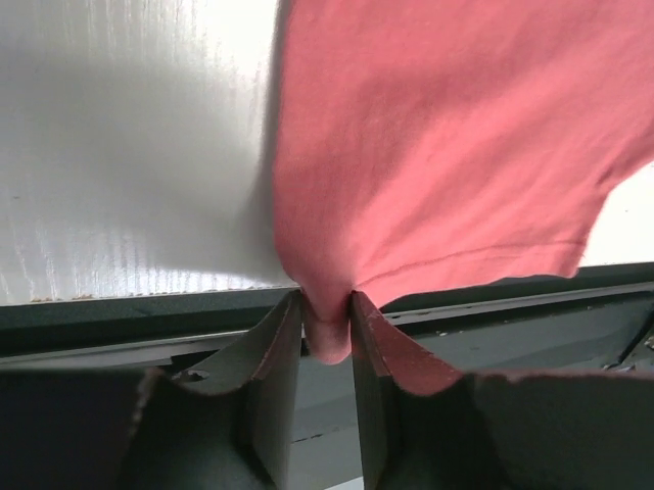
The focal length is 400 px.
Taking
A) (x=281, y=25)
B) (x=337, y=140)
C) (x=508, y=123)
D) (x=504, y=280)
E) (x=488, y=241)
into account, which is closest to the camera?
(x=281, y=25)

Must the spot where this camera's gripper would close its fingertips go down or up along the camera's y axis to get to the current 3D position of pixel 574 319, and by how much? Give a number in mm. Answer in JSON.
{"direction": "down", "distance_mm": 31}

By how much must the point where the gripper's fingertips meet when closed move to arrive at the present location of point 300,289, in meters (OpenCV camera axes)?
(-0.007, -0.003, 0.006)

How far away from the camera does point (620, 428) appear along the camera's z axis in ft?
0.101

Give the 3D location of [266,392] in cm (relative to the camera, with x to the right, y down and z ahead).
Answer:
(-1.1, 2.6, 7.6)

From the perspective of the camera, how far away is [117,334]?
14.1cm

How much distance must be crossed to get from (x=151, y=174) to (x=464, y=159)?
0.372 ft

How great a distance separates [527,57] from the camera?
0.141 meters

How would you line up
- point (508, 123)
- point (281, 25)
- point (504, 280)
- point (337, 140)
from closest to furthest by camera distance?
point (281, 25), point (337, 140), point (508, 123), point (504, 280)

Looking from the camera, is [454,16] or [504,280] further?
[504,280]

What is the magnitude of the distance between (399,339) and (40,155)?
99 millimetres

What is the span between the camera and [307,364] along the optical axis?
189 millimetres

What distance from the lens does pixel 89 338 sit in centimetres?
13.7

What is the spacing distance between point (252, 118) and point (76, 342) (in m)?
0.095

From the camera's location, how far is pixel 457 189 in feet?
0.530

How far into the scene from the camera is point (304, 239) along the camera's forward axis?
13.9cm

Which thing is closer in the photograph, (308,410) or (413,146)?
(413,146)

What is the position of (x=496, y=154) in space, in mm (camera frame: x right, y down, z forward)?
(70, -40, 162)

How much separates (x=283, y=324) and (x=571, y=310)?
256 millimetres

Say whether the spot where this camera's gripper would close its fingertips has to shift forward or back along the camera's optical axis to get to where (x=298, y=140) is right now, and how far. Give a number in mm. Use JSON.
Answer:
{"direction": "back", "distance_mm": 25}

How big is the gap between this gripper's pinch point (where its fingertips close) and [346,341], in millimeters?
23

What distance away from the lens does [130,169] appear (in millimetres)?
111

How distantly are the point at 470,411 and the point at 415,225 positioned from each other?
130 millimetres

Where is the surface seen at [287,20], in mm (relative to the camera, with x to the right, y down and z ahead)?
(-10, -61, 105)

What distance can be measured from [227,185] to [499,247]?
140 millimetres

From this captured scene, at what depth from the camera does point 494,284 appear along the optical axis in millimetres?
231

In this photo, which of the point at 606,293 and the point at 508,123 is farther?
the point at 606,293
